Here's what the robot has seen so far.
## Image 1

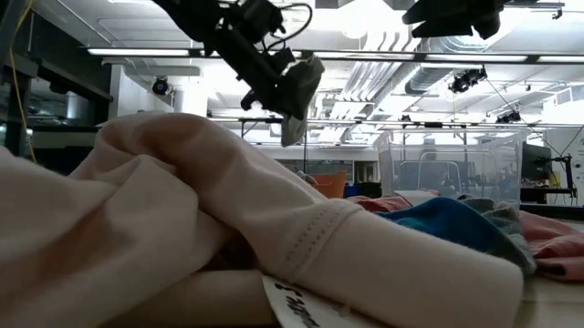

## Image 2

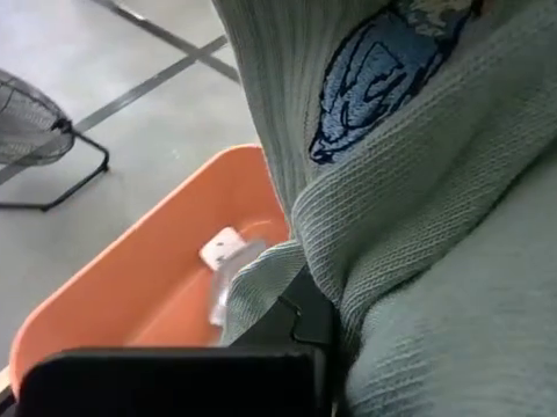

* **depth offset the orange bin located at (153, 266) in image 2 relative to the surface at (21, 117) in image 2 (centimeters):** -95.0
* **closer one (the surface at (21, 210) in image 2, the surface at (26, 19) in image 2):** surface at (21, 210) in image 2
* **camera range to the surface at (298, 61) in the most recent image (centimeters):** 8.5
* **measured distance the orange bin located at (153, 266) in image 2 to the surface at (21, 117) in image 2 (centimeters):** 122.8
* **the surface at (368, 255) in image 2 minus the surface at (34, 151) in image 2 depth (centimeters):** -127.1
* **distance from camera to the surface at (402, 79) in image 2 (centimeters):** 7.6
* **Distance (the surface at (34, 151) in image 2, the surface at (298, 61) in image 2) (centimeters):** 152.3
